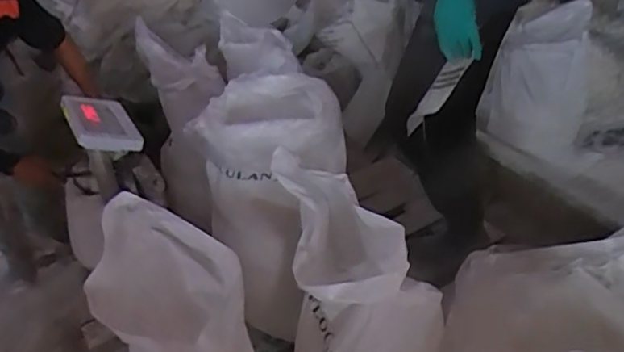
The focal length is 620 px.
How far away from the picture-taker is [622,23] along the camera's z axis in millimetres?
2438

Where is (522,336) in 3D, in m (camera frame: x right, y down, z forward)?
(0.349, 0.265, 1.018)

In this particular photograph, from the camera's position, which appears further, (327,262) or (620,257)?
(620,257)

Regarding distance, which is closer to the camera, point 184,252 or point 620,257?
point 184,252

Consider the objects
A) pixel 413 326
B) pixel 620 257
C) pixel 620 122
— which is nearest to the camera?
pixel 413 326

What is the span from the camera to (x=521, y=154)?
2.116 metres

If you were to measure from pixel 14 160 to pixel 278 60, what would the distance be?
2.822ft

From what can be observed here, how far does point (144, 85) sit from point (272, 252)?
1.612 m

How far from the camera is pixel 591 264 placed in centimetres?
117.4

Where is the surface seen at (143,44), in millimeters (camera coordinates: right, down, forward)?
(-545, -425, 1985)

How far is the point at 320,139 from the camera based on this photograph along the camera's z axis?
1250 millimetres

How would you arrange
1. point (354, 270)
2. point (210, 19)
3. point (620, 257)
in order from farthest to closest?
point (210, 19)
point (620, 257)
point (354, 270)

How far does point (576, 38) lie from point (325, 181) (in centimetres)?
105.5

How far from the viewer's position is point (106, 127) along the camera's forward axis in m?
1.159

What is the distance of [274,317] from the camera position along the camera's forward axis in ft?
4.664

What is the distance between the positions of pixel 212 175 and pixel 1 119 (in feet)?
1.815

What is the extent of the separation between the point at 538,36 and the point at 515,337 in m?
1.022

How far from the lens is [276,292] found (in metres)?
1.396

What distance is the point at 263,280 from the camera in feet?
4.629

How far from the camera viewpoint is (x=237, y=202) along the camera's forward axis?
1.386 m

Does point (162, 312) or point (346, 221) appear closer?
point (162, 312)

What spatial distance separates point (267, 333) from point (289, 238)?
11.01 inches

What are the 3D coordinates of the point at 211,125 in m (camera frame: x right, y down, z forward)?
(-0.216, -0.109, 1.326)
